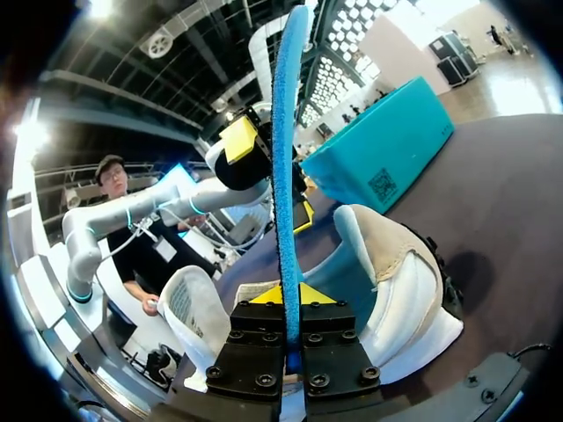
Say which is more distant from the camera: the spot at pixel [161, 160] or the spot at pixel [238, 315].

The spot at pixel [161, 160]

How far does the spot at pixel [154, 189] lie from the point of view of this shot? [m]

0.525 meters

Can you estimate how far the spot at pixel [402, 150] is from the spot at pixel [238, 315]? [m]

0.319 meters

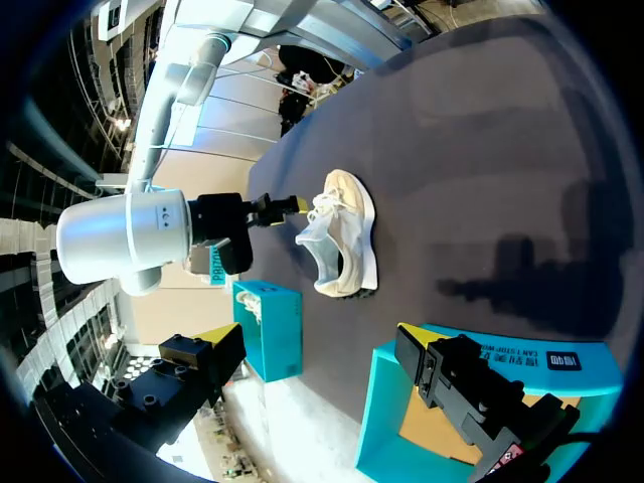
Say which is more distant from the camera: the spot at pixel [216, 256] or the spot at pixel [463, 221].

The spot at pixel [216, 256]

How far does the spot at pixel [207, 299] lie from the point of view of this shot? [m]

2.361 meters

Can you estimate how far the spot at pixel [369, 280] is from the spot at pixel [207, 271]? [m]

1.820 meters

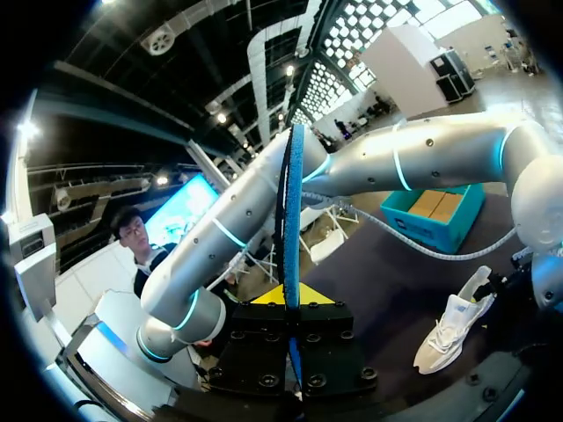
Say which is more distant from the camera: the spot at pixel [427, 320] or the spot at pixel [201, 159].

The spot at pixel [201, 159]

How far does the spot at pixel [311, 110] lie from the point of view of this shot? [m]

7.022 meters

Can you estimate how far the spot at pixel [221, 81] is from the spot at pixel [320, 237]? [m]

5.660 meters

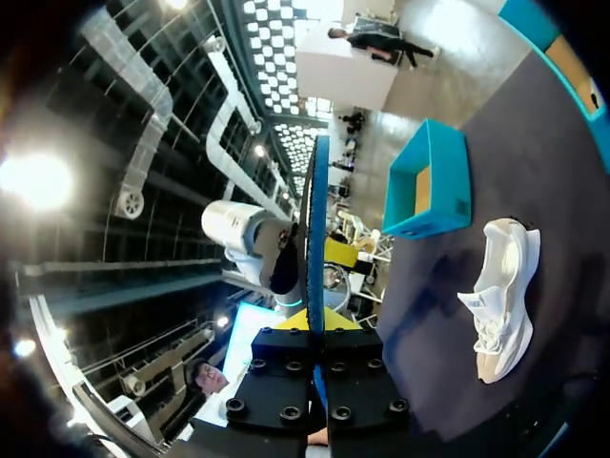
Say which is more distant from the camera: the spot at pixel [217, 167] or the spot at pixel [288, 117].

The spot at pixel [288, 117]

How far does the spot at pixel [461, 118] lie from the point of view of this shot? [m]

1.383 meters

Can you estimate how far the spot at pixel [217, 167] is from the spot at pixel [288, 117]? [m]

3.843 meters

